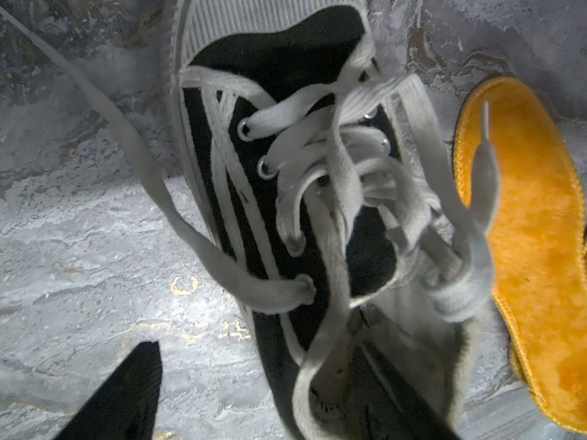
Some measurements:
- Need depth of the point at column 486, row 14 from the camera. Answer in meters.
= 0.182
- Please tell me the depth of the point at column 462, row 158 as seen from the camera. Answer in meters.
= 0.199
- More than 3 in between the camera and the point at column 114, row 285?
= yes
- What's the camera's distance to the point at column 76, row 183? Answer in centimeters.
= 13.7
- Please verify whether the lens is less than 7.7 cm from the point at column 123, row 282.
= no
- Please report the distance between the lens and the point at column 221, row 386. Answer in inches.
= 7.5
